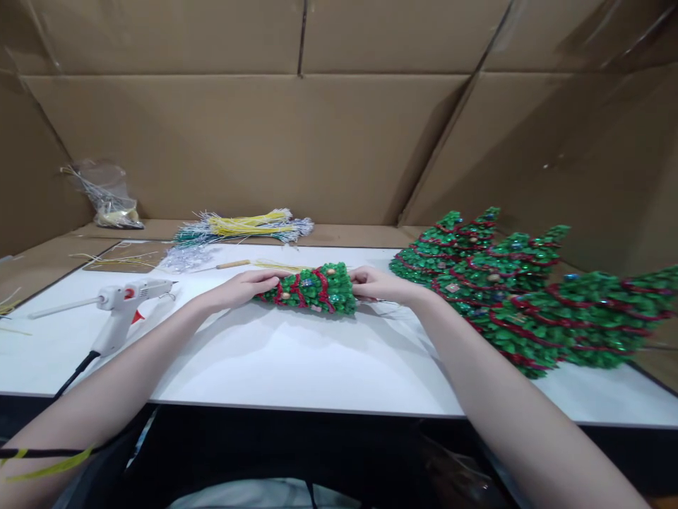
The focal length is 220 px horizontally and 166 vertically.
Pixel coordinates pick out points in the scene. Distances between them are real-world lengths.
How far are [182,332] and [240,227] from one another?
38.4cm

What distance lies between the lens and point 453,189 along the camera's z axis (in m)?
0.721

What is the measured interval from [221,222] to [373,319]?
42.4 centimetres

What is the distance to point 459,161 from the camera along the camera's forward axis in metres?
0.664

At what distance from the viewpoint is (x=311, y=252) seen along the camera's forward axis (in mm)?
538

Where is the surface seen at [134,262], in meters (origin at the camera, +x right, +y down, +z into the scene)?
(-0.416, 0.023, 0.355)

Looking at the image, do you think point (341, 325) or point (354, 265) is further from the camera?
point (354, 265)

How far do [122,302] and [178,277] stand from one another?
16.6 centimetres

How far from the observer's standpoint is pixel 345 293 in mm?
309

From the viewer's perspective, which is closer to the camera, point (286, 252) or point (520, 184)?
point (286, 252)

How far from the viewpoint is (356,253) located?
575 mm

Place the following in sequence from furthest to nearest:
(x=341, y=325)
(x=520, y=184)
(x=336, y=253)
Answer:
(x=520, y=184), (x=336, y=253), (x=341, y=325)

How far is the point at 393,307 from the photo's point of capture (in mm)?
407

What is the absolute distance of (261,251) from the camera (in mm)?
497

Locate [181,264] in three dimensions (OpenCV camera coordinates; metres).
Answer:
(-0.319, 0.029, 0.386)

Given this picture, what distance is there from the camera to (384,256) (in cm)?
58.7

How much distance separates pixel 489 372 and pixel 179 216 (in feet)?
2.427

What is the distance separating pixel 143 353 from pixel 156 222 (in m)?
0.559

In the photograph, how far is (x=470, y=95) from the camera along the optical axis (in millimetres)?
564

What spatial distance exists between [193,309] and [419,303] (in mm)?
271

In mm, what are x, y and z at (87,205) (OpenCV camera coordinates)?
(-715, -194, 450)

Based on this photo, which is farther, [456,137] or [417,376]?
[456,137]

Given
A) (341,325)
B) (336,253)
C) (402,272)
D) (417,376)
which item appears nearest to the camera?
(417,376)
